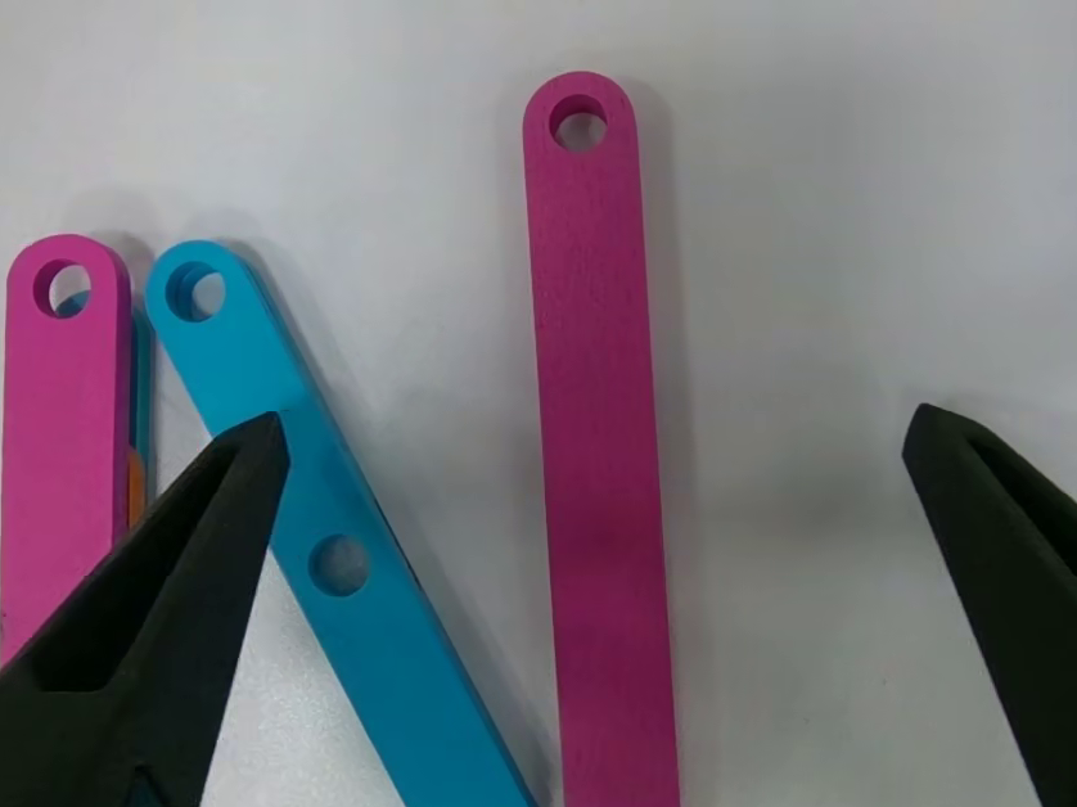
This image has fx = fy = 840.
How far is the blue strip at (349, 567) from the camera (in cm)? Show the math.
Real size ≈ 1.8 cm
Edge pixels: (296, 596), (396, 544)
Size in pixels = √((396 − 296)² + (596 − 544)²) = 113 px
Distance from the camera = focal length × real size / size in pixels = 840 × 1.8 / 113 = 13.4 cm
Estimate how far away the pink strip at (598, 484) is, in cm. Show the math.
Real size ≈ 1.7 cm
Edge pixels: (545, 488), (658, 481)
Size in pixels = √((658 − 545)² + (488 − 481)²) = 113 px
Distance from the camera = focal length × real size / size in pixels = 840 × 1.7 / 113 = 12.6 cm
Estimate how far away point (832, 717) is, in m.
0.131
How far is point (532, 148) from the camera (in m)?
0.131
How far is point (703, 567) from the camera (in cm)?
13.4
